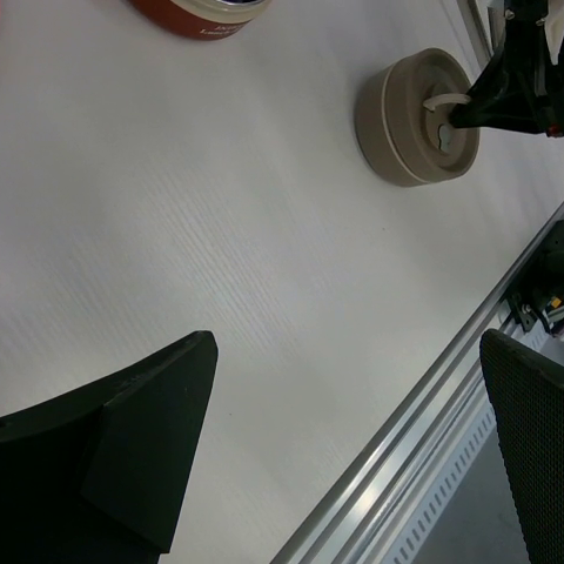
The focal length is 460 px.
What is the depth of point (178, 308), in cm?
31.1
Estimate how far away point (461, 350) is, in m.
0.523
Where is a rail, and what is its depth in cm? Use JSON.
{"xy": [429, 411], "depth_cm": 48.4}
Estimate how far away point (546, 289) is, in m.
0.622
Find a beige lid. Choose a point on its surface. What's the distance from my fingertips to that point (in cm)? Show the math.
Where the fingertips would meet: at (343, 342), depth ~ 14.9 cm
Beige lid: at (401, 147), depth ~ 39.1 cm
Ahead = object depth - fingertip depth = 39.1 - 14.9 = 24.2 cm
Right of the fingertips ~ 5.1 cm
Down from the fingertips ~ -13.4 cm
Total distance = sqrt(ahead**2 + right**2 + down**2) = sqrt(24.2**2 + 5.1**2 + (-13.4)**2) = 28.1 cm
